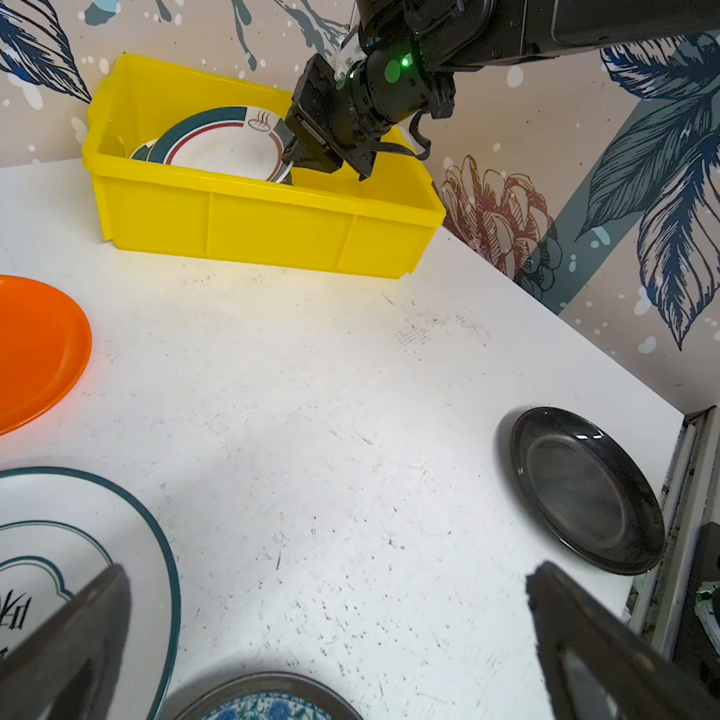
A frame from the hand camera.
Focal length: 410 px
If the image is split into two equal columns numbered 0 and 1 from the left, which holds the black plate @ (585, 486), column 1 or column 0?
column 1
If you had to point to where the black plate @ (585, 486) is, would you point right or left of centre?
right
